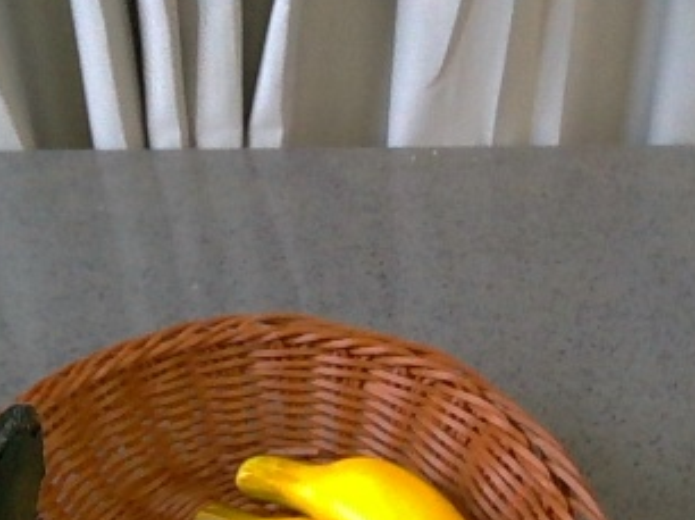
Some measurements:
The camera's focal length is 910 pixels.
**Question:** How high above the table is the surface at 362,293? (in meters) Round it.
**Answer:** About 0.00 meters.

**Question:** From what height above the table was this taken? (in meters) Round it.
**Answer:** About 0.31 meters.

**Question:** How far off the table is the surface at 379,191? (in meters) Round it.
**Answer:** About 0.00 meters.

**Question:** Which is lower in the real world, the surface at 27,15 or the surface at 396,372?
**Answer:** The surface at 396,372.

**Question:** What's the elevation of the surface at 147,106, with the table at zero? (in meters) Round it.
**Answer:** About 0.03 meters.

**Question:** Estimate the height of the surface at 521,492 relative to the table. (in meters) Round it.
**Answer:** About 0.05 meters.

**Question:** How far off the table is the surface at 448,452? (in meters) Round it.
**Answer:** About 0.04 meters.

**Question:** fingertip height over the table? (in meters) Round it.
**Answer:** About 0.24 meters.

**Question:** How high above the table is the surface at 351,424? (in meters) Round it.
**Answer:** About 0.03 meters.

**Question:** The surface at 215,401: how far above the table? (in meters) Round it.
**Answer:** About 0.04 meters.

